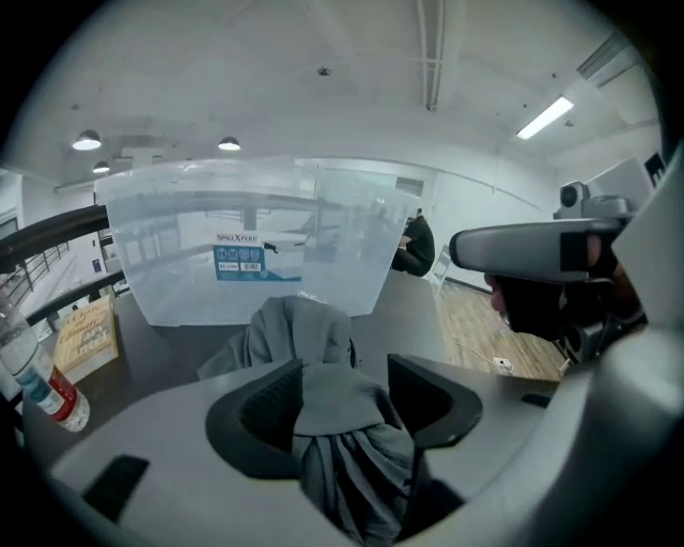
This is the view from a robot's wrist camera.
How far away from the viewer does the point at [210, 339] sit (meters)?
0.229
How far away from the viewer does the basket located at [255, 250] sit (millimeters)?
229
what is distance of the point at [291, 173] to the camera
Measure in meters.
0.198
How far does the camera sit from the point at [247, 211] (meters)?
0.200
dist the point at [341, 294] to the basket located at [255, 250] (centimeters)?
18.9
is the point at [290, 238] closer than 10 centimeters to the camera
No.
